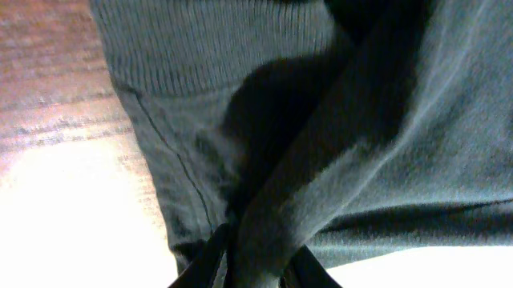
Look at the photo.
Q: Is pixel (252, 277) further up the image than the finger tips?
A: No.
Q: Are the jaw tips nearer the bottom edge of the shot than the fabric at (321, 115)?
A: Yes.
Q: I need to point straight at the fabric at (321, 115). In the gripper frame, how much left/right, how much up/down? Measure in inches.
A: The gripper should go 0.9 inches right and 1.7 inches up.
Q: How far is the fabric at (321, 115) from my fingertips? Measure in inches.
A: I'd put it at 1.9 inches.
